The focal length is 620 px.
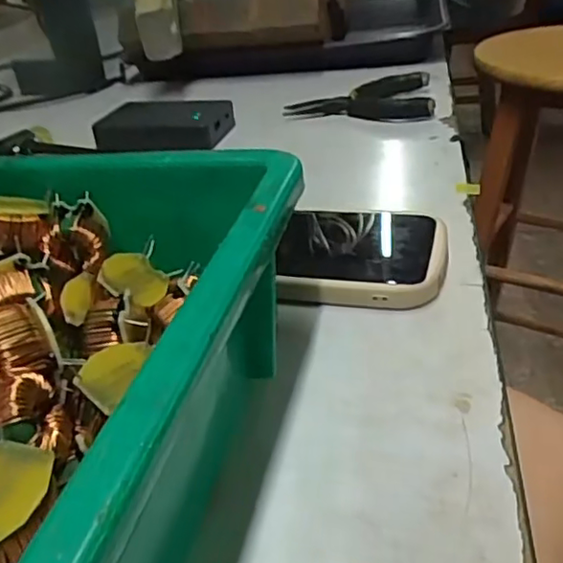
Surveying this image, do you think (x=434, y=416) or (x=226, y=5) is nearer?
(x=434, y=416)

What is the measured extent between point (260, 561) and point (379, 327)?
0.405 ft

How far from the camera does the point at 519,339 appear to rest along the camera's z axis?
1364 mm

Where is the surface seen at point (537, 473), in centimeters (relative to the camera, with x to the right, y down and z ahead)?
(13.1, 9.8, 31.8)

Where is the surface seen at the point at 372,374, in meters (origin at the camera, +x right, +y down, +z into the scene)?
(0.037, 0.038, 0.254)

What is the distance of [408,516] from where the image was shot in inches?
7.68

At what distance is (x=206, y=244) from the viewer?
0.277 meters

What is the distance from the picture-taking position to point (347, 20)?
797 mm

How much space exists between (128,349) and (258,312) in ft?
0.158

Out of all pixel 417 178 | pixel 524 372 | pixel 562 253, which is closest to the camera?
pixel 417 178

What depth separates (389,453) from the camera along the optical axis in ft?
0.714

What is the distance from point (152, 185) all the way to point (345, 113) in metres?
0.307

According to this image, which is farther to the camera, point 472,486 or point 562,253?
point 562,253

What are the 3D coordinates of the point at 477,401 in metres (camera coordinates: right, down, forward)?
(0.074, 0.045, 0.234)

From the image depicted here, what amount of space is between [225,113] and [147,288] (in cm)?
31.2

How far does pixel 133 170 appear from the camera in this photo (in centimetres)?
26.9

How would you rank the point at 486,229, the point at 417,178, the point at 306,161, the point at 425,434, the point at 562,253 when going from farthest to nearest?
the point at 562,253
the point at 486,229
the point at 306,161
the point at 417,178
the point at 425,434

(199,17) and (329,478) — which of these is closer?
(329,478)

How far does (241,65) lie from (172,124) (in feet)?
0.702

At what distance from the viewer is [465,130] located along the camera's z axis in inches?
99.07

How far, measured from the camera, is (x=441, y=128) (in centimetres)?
48.2

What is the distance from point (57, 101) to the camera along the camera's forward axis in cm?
68.1

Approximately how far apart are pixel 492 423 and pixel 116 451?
0.490ft
